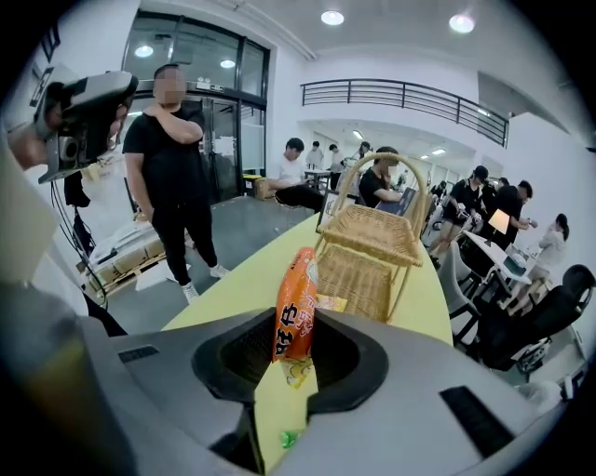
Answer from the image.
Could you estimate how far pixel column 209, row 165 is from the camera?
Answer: Approx. 266 centimetres
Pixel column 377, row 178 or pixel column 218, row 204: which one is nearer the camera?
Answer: Pixel column 377, row 178
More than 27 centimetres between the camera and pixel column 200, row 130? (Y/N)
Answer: Y
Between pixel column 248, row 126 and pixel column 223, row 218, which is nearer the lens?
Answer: Pixel column 223, row 218
